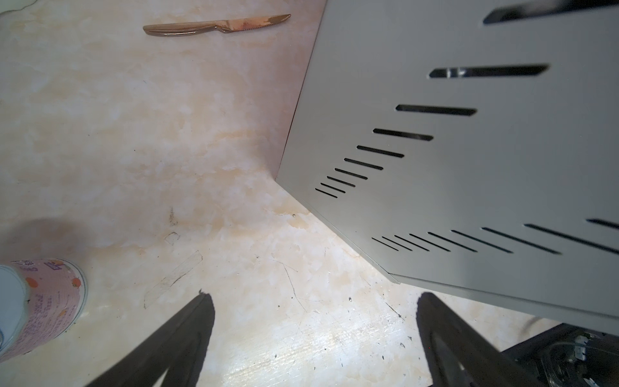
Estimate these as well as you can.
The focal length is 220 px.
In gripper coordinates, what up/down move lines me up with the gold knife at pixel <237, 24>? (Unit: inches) up 5.6 in
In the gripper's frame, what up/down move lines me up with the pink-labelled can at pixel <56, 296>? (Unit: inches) down 3.0 in
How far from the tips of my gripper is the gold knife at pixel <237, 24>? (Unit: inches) roughly 15.2 in
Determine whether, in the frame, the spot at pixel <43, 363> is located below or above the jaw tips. below
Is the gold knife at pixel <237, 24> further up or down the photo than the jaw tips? up
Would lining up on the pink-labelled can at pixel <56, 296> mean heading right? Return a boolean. false
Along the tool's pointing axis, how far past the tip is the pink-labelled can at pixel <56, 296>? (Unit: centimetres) roughly 6.8 cm
